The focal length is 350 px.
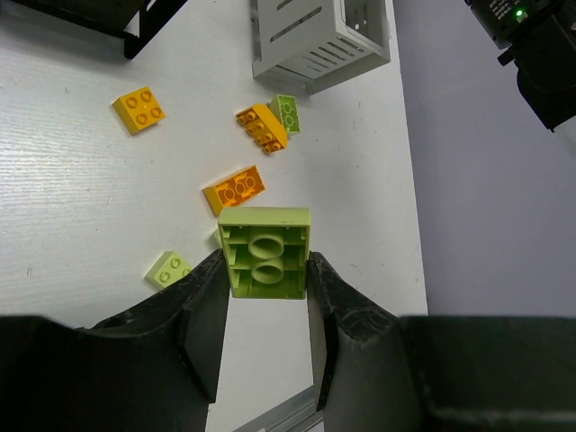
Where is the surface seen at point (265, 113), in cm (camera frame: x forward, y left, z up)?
(40.5, 1.8, 12.1)

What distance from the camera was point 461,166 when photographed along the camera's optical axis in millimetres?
698

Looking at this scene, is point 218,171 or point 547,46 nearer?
point 547,46

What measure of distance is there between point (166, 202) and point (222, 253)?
0.232 meters

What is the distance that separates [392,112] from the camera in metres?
0.676

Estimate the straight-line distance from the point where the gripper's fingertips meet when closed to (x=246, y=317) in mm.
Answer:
275

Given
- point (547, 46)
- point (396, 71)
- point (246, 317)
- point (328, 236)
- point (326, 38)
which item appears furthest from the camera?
point (396, 71)

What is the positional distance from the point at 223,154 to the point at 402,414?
0.379 m

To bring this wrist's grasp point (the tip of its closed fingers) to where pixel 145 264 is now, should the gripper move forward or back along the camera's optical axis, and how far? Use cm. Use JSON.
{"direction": "forward", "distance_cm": 18.0}

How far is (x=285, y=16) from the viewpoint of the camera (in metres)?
0.395

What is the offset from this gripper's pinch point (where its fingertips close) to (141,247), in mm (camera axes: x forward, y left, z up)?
(180, 125, -9)

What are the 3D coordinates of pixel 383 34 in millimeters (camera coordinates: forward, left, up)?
(410, -120, 216)

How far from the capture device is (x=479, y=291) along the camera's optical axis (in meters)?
0.691

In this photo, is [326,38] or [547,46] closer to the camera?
[547,46]

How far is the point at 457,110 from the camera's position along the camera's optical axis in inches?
27.37

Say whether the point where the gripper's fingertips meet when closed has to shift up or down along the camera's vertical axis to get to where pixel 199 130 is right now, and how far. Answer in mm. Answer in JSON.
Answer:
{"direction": "up", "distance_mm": 112}

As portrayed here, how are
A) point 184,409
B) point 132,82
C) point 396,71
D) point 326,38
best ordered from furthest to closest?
point 396,71 > point 326,38 > point 132,82 > point 184,409

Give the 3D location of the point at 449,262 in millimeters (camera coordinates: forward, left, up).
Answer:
(727, -348, -89)

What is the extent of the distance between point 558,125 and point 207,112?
328 mm

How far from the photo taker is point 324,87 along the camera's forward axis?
489 millimetres

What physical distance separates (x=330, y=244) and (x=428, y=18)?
21.57 inches

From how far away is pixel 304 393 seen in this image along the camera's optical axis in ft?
1.508

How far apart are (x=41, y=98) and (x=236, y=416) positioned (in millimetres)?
361

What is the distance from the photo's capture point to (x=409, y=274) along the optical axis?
668 mm

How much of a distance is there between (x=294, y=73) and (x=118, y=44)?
8.67 inches

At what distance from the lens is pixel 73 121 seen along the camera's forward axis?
29.7 cm

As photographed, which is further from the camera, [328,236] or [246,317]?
[328,236]
